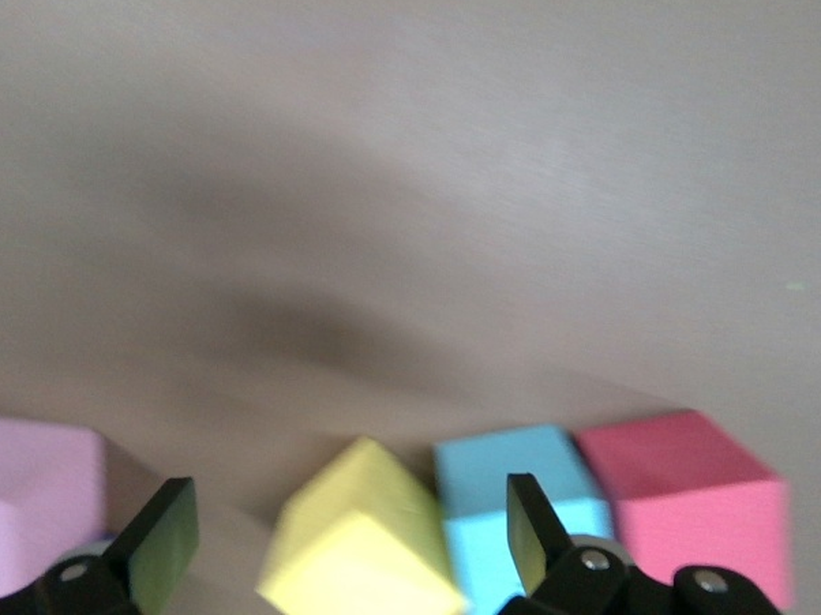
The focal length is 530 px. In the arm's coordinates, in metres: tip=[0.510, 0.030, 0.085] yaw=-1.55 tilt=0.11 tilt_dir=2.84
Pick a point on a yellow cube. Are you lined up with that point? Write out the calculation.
Yellow cube: at (359, 540)
Where the gripper would land: (370, 373)
Offset right in the picture ~ -0.001 m
Offset up in the picture ~ -0.048 m
Picture right, in the arm's axes = (cos(yaw), sin(yaw)) = (cos(-1.55), sin(-1.55)) = (0.021, -1.000)
Picture up, in the arm's axes = (-sin(yaw), cos(yaw)) = (1.000, 0.021)
Move = offset right * picture right + offset up * picture up = -0.001 * (0.021, -1.000) + (-0.048) * (1.000, 0.021) = (-0.048, 0.000) m
New position = tip + move = (0.510, 0.030) + (-0.048, 0.000) = (0.462, 0.030) m
Distance to move = sqrt((-0.048)**2 + 0.000**2) = 0.048 m
Lined up (within 0.02 m)? 0.048 >= 0.02, so no
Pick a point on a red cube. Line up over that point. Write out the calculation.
Red cube: at (685, 499)
Where the gripper would land: (370, 373)
Offset right in the picture ~ 0.124 m
Offset up in the picture ~ -0.030 m
Picture right, in the arm's axes = (cos(yaw), sin(yaw)) = (cos(-1.55), sin(-1.55)) = (0.021, -1.000)
Picture up, in the arm's axes = (-sin(yaw), cos(yaw)) = (1.000, 0.021)
Move = offset right * picture right + offset up * picture up = 0.124 * (0.021, -1.000) + (-0.030) * (1.000, 0.021) = (-0.027, -0.125) m
New position = tip + move = (0.510, 0.030) + (-0.027, -0.125) = (0.483, -0.095) m
Distance to move = sqrt((-0.027)**2 + (-0.125)**2) = 0.128 m
Lined up before moving (within 0.02 m)? 0.128 >= 0.02, so no
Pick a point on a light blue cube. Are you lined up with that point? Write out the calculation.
Light blue cube: at (497, 460)
Where the gripper would land: (370, 373)
Offset right in the picture ~ 0.058 m
Offset up in the picture ~ -0.033 m
Picture right, in the arm's axes = (cos(yaw), sin(yaw)) = (cos(-1.55), sin(-1.55)) = (0.021, -1.000)
Picture up, in the arm's axes = (-sin(yaw), cos(yaw)) = (1.000, 0.021)
Move = offset right * picture right + offset up * picture up = 0.058 * (0.021, -1.000) + (-0.033) * (1.000, 0.021) = (-0.032, -0.059) m
New position = tip + move = (0.510, 0.030) + (-0.032, -0.059) = (0.478, -0.029) m
Distance to move = sqrt((-0.032)**2 + (-0.059)**2) = 0.067 m
Lined up (within 0.02 m)? 0.067 >= 0.02, so no
